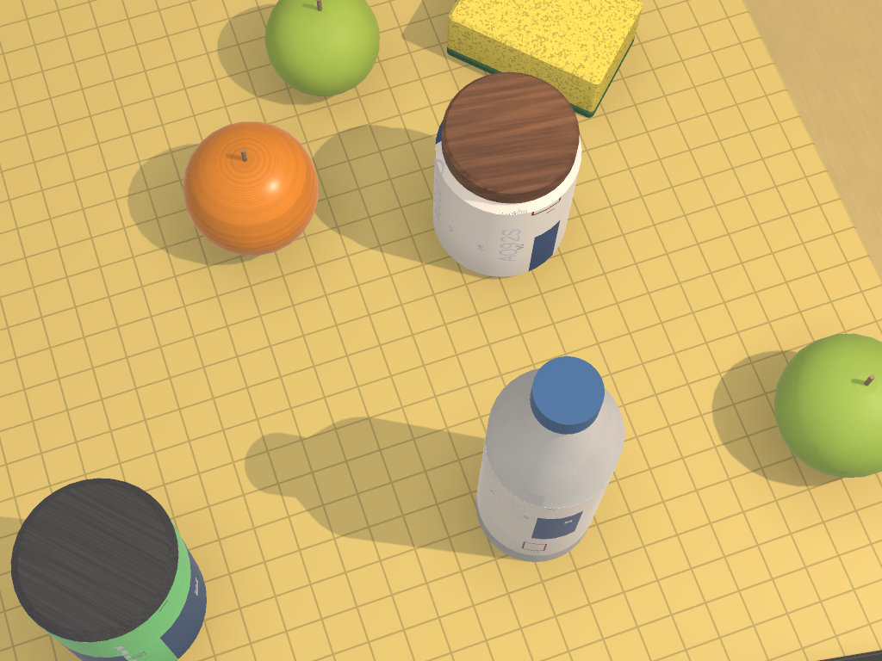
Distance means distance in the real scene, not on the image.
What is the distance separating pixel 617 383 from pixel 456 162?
15.8cm

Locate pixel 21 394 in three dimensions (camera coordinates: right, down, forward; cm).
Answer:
(-22.5, 3.4, 81.1)

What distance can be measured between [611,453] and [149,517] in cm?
20.7

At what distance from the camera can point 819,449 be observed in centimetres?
75.9

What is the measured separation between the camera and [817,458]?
76.4 centimetres

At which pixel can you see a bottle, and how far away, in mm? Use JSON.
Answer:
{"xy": [548, 459], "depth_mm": 650}

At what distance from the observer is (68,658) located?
2.497 feet

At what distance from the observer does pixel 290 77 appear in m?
0.847

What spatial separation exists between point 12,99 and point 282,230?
19.8 cm

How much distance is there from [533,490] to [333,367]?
0.629 feet

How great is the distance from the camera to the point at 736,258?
84.9 centimetres

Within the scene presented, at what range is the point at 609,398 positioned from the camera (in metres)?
0.673

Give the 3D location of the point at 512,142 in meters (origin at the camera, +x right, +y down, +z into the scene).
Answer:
(0.035, -0.094, 0.756)

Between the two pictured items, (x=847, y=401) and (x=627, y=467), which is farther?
(x=627, y=467)

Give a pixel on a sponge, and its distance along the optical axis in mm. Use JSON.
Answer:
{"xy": [548, 41], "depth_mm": 852}

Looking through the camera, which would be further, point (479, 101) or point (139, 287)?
point (139, 287)

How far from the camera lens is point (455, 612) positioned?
0.774 meters

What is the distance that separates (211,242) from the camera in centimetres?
81.6

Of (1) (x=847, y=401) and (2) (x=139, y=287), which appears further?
(2) (x=139, y=287)
